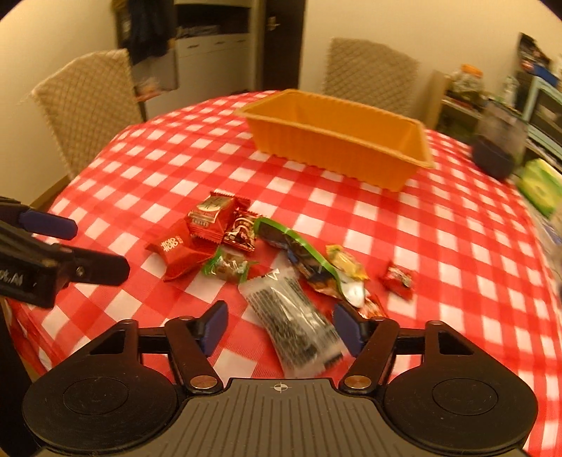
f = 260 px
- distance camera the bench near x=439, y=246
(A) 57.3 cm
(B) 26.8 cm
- B
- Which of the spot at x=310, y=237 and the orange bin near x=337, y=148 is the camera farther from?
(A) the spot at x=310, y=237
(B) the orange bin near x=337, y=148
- B
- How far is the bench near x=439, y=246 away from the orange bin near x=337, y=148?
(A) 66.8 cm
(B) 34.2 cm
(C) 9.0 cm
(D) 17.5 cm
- D
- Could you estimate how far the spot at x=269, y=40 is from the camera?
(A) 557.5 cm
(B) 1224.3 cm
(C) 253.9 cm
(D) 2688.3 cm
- C
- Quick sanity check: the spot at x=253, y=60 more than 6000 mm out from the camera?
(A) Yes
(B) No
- B
